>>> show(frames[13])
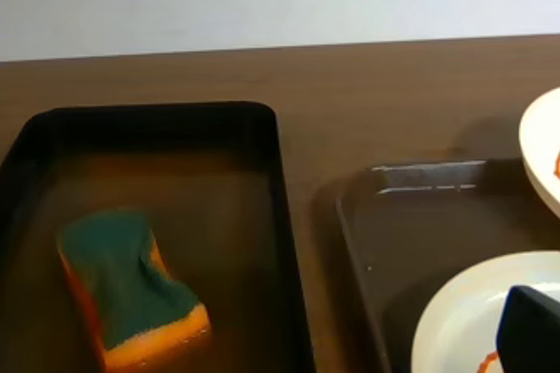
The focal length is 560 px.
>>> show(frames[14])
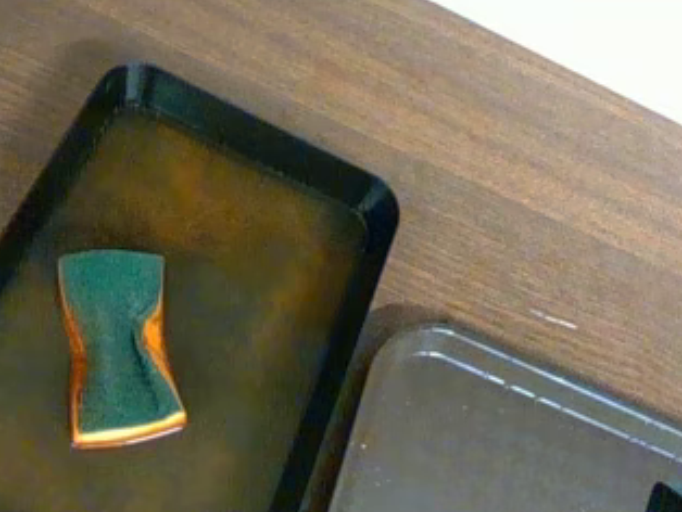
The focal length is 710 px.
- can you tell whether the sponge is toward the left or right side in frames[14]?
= left
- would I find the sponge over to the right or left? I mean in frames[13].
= left
